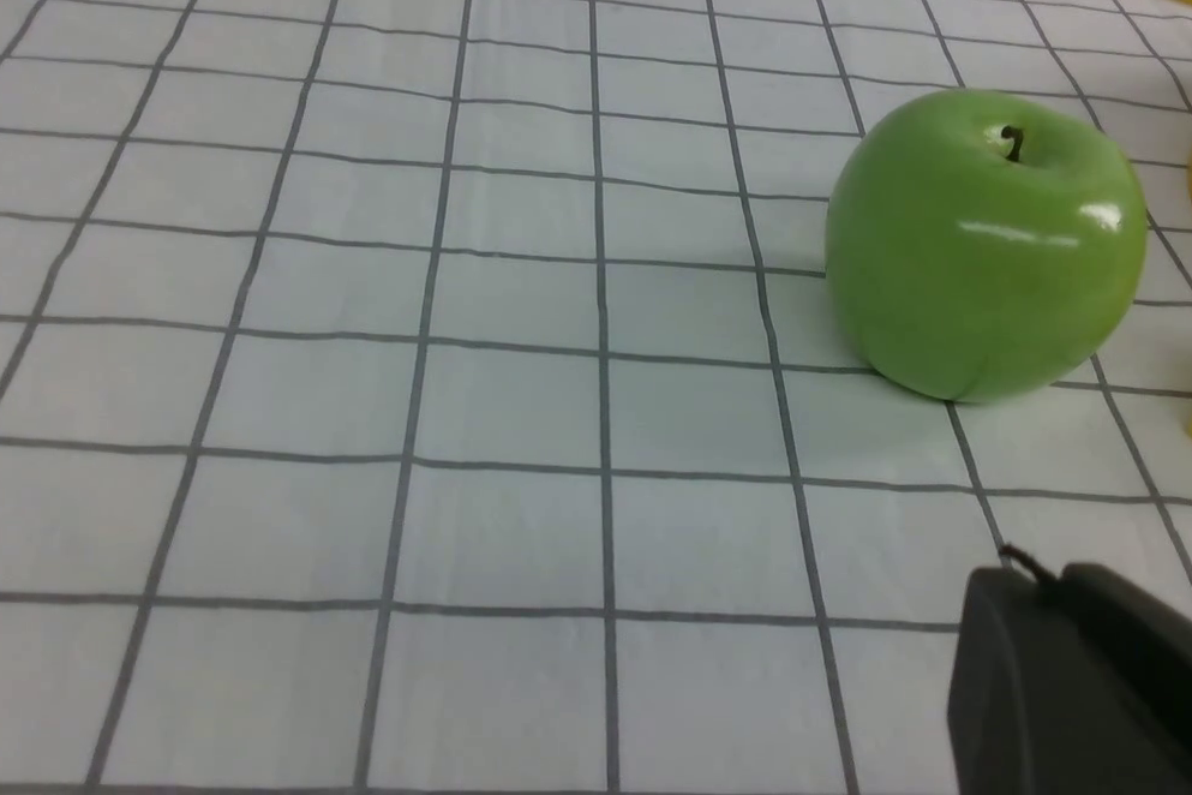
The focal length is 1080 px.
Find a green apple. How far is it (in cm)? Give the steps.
Location: (987, 202)
Endpoints: (830, 202), (1132, 296)
Size in pixels = √((1132 - 830)² + (296 - 202)²) = 316 px
Physical size ≈ 7.6 cm
Distance = focal length × physical size / size in pixels = 1080 × 7.6 / 316 = 26.0 cm
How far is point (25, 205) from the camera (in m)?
0.30
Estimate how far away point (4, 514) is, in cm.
23.1
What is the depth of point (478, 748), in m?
0.21
